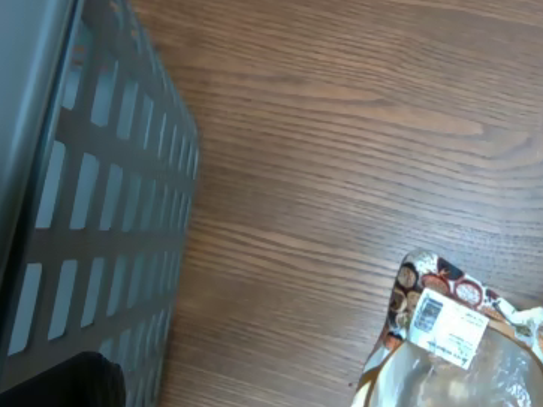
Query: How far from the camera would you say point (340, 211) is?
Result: 0.372 m
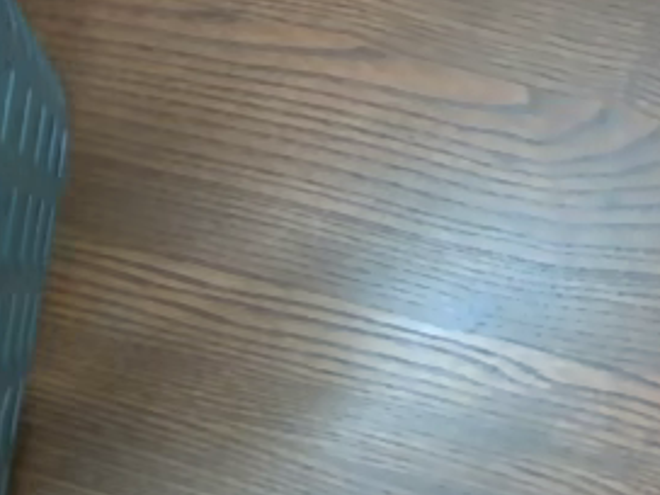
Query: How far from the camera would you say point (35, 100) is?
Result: 0.281 m
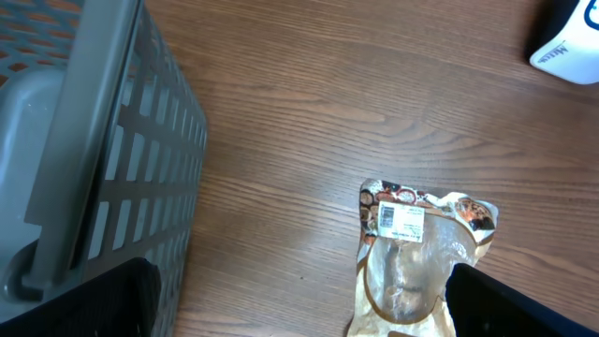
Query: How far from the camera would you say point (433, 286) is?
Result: 0.326 m
